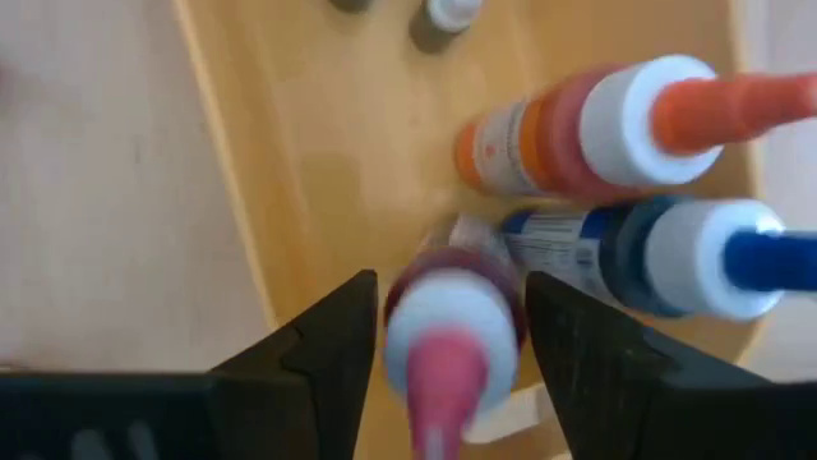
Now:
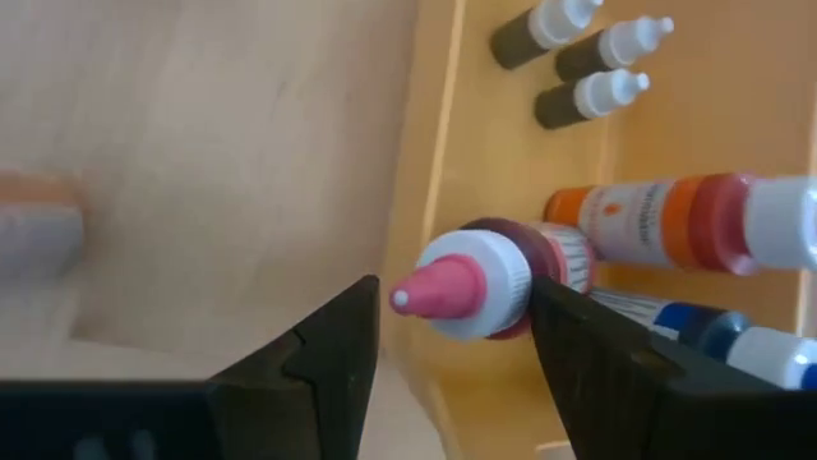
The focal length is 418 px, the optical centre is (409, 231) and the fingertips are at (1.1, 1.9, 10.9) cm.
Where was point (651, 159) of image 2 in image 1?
[567, 37]
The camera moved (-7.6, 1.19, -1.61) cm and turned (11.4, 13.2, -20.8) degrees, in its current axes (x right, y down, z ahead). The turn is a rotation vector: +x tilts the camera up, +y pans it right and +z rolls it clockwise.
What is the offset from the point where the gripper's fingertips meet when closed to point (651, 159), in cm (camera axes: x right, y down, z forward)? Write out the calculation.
Match in image 1: (567, 37)
Lens distortion: small
With the camera's turn undone = (567, 37) rotated by (-11.4, -13.2, 20.8) degrees = (497, 182)
Shift in x = 497 - 651 = -154 px
Pixels from centre = 497 - 409 = 88 px
Depth = (focal length × move right - pixels from centre × move ahead) / shift = (418 × (-7.6) - 88 × (-1.61)) / (-154) = (-3176.8 - (-141.68)) / (-154) = -3035.12 / (-154) = 19.7 cm
Right of the camera = (x - centre x) × depth / focal length = (651 - 409) × 19.7 / 418 = 11.4 cm
Down from the camera = (y - centre y) × depth / focal length = (159 - 231) × 19.7 / 418 = -3.4 cm
Offset = (right, down, depth) - fingertips = (11.4, -3.4, 19.7) - (1.1, 1.9, 10.9) = (10.3, -5.3, 8.8) cm
Between the fingers? no
